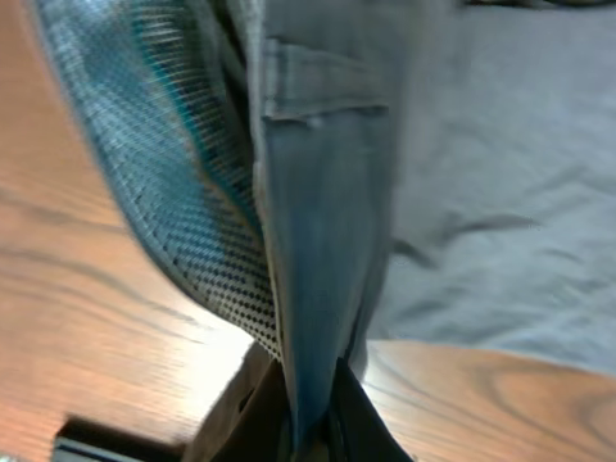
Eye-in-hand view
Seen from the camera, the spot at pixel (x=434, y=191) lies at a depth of 0.339 meters.
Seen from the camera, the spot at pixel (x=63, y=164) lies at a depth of 0.348 meters.
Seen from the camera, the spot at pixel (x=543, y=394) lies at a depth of 0.371 meters.
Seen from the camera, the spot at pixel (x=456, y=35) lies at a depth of 0.309 meters.
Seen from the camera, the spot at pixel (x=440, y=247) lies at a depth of 0.349 meters.
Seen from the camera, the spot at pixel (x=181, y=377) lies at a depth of 0.384 meters.
